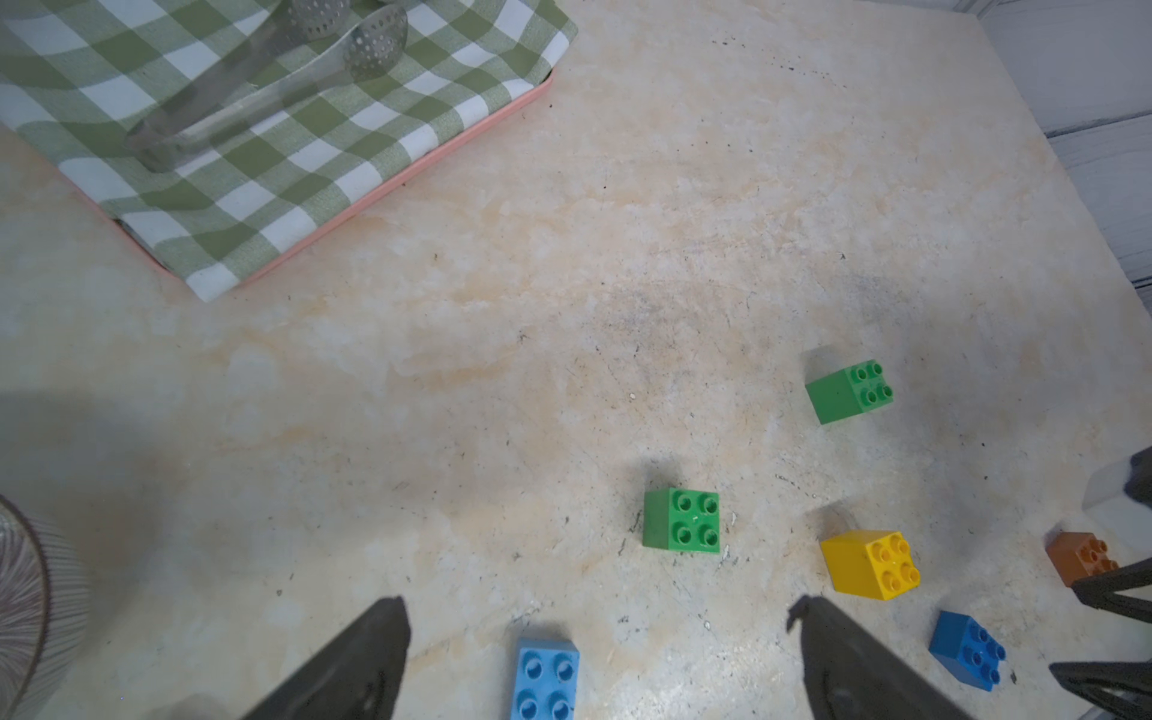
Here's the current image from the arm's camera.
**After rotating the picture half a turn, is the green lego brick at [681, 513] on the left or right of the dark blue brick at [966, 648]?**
right

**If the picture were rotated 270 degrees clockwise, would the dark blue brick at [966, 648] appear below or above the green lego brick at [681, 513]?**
above

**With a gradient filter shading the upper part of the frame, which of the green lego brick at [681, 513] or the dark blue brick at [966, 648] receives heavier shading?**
the green lego brick

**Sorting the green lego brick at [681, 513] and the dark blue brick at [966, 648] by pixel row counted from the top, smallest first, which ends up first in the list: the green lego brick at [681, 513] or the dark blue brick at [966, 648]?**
the green lego brick

